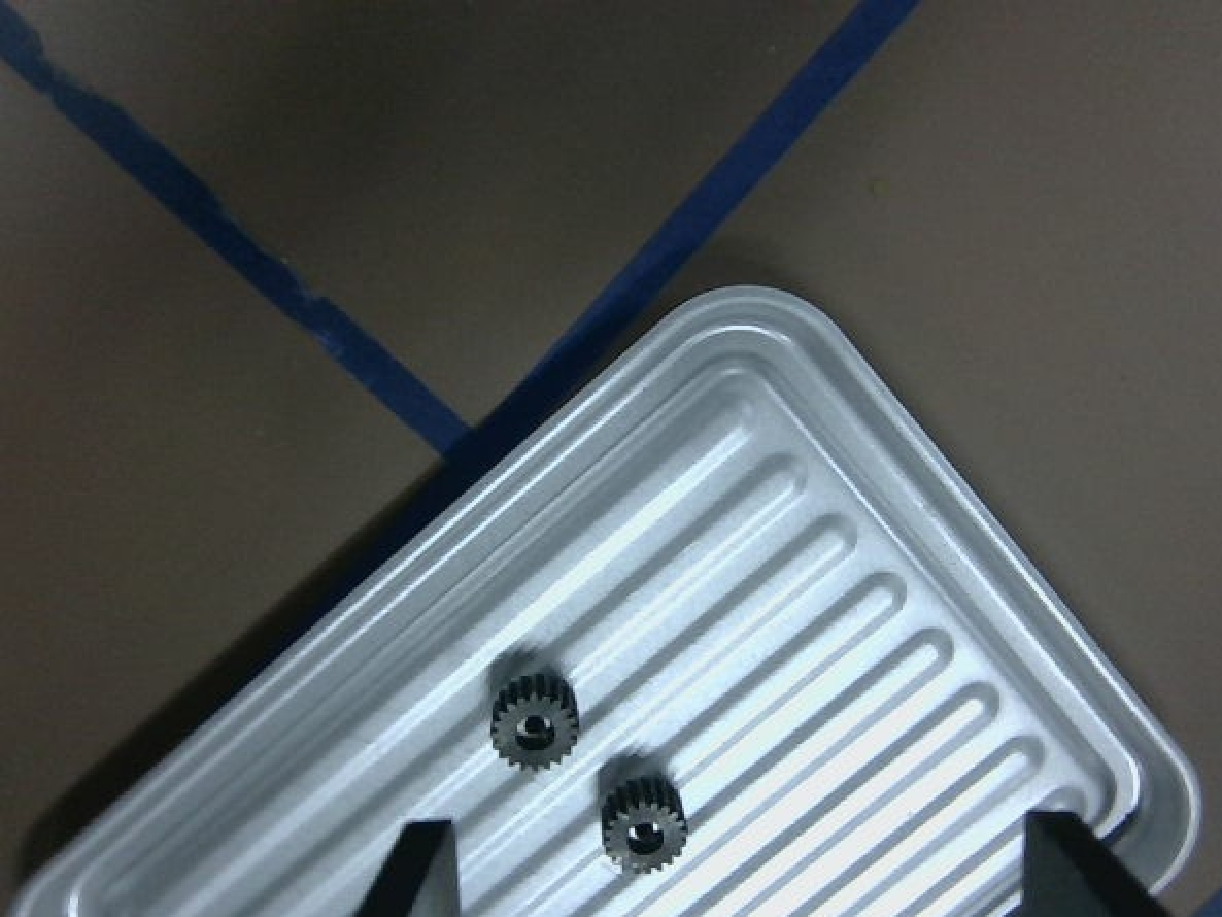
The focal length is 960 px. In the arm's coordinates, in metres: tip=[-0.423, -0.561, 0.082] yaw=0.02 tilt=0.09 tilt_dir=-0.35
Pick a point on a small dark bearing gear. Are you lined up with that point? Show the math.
Small dark bearing gear: pixel (532, 720)
Spot straight below the gripper: (683, 679)
Offset right in the image ~ -0.038 m
Offset up in the image ~ -0.006 m
Image right, in the arm's axes = (cos(yaw), sin(yaw)) = (cos(0.02), sin(0.02)) = (1.000, 0.020)
Image up, in the arm's axes = (-sin(yaw), cos(yaw)) = (-0.020, 1.000)
Move = offset right * image right + offset up * image up = -0.038 * (1.000, 0.020) + (-0.006) * (-0.020, 1.000) = (-0.038, -0.007) m
Target = tip + move = (-0.423, -0.561) + (-0.038, -0.007) = (-0.461, -0.568) m
Length of the move = sqrt((-0.038)**2 + (-0.007)**2) = 0.039 m
Lined up (within 0.02 m)? 0.039 >= 0.02, so no
